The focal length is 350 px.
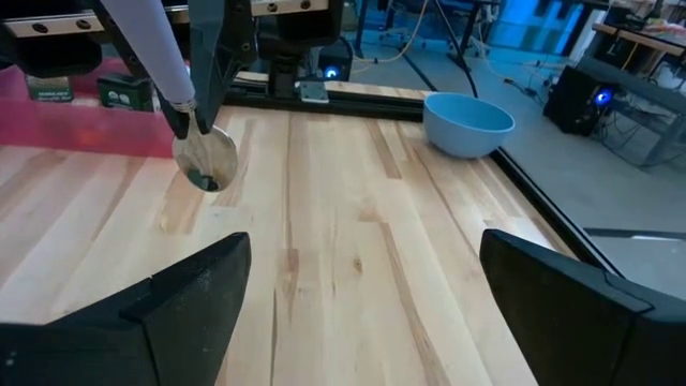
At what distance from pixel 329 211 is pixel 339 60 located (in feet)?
7.150

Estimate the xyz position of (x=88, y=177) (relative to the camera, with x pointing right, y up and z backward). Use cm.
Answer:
(-29.9, 1.8, -41.2)

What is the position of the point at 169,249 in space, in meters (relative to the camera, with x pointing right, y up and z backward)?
(-0.167, -0.056, -0.342)

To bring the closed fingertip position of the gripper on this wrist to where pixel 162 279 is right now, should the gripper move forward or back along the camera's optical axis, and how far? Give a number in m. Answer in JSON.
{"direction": "back", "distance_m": 0.036}

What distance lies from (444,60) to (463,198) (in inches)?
172.37

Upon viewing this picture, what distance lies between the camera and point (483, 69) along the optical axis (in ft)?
14.852

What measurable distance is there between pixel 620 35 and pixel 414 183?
355.9 centimetres

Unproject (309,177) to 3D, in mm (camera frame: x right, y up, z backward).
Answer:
(-42, 20, -476)

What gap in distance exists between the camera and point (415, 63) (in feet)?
13.058

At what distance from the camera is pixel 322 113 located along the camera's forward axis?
655 mm

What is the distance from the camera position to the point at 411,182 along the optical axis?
0.503 m

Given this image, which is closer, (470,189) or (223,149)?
(223,149)

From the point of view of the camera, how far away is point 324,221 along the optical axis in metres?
0.408

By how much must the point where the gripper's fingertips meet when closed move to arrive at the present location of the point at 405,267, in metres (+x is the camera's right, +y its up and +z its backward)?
(0.058, -0.060, -0.259)

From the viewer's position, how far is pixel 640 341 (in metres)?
0.061

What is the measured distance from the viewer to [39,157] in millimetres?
428

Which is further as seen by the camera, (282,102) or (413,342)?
(282,102)

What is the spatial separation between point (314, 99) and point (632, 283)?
2.019ft

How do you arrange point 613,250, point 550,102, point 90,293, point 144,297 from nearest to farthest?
point 144,297
point 90,293
point 613,250
point 550,102

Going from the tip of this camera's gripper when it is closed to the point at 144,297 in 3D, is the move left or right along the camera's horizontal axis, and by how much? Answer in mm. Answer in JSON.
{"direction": "left", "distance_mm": 47}

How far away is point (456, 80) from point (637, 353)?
401.9cm

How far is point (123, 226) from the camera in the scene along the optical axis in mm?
357

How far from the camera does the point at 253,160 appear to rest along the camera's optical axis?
491 millimetres

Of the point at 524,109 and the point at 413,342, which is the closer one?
the point at 413,342

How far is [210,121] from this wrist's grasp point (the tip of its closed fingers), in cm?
10.7

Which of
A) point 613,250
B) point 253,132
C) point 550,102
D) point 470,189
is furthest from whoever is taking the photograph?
point 550,102

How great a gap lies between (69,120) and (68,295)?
24.4cm
